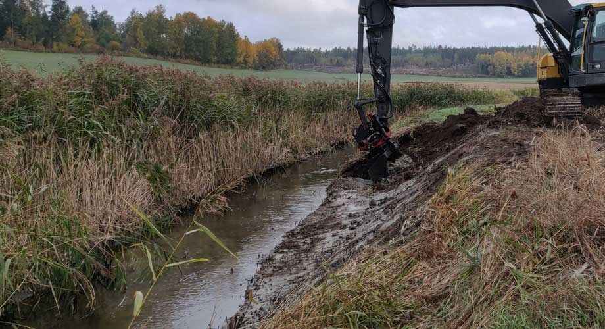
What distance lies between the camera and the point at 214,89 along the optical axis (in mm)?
9648

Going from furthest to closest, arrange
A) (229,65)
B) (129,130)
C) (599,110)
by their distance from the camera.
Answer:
1. (229,65)
2. (599,110)
3. (129,130)

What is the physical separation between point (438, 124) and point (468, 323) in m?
9.33

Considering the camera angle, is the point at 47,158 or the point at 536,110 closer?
the point at 47,158

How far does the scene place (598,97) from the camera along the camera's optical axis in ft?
30.5

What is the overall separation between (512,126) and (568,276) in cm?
549

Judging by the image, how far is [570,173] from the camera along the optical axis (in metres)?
4.11

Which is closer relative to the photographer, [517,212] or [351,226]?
[517,212]

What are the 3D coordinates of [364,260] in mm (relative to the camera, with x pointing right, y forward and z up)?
(506, 3932, -784)

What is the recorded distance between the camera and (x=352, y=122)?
1608 cm

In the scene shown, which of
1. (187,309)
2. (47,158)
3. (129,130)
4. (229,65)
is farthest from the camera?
(229,65)

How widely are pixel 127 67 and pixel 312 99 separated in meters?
7.22

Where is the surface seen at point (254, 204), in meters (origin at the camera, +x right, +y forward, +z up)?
(-0.86, 8.59, -0.72)

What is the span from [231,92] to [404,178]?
439cm

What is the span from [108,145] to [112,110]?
0.67 m

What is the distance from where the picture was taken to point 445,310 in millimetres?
2824

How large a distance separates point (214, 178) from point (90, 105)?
2789mm

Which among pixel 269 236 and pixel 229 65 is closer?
pixel 269 236

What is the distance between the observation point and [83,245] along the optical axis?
15.5 feet

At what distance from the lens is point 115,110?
280 inches

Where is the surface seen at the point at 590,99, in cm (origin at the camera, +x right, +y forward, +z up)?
(559, 937, 126)

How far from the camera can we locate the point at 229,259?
6.00 m

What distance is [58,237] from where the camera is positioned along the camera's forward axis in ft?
13.9
